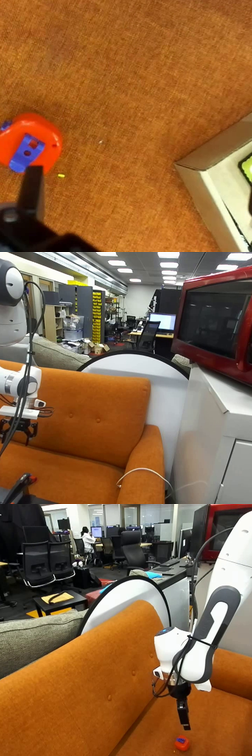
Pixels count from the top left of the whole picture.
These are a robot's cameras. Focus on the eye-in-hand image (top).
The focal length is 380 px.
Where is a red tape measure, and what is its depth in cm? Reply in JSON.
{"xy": [45, 142], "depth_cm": 33.1}
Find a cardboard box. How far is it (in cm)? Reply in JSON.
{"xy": [210, 204], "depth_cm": 36.3}
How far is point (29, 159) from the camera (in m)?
0.34
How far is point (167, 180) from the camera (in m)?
0.40
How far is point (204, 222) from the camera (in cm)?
40.8
